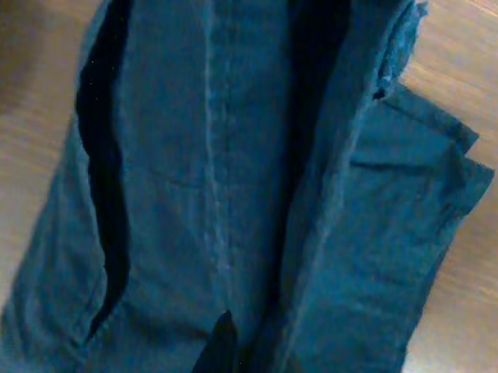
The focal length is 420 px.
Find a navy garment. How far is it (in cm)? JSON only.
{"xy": [144, 303], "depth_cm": 28.6}
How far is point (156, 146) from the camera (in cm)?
28.0
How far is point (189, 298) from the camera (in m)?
0.280
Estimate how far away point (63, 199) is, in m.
0.275
